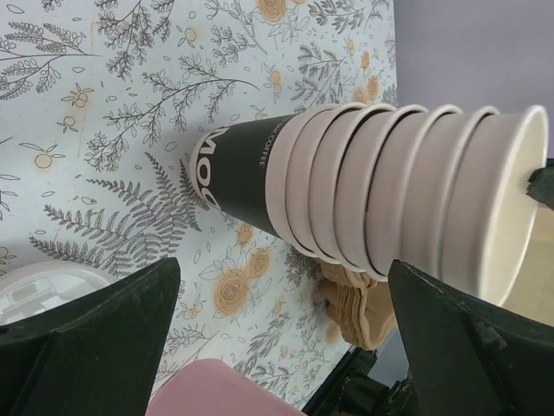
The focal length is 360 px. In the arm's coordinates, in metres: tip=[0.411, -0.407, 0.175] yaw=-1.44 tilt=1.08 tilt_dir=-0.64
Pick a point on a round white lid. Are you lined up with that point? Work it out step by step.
Round white lid: pixel (35, 288)
Spot straight below the gripper: (108, 224)
Error right in the image ~ -0.049 m
Error up in the image ~ -0.027 m
Image right, in the arm's axes = (cos(yaw), sin(yaw)) = (cos(-1.44), sin(-1.44)) = (0.130, -0.991)
Image up, in the arm's axes = (-sin(yaw), cos(yaw)) = (0.991, 0.130)
Move = error right * image right + error up * image up = -0.049 * (0.130, -0.991) + (-0.027) * (0.991, 0.130) = (-0.033, 0.045) m
New position = tip + move = (0.411, -0.407) + (-0.033, 0.045) = (0.378, -0.362) m
Length of the move = sqrt((-0.033)**2 + 0.045**2) = 0.056 m
Lined up (within 0.02 m)? 0.056 >= 0.02, so no
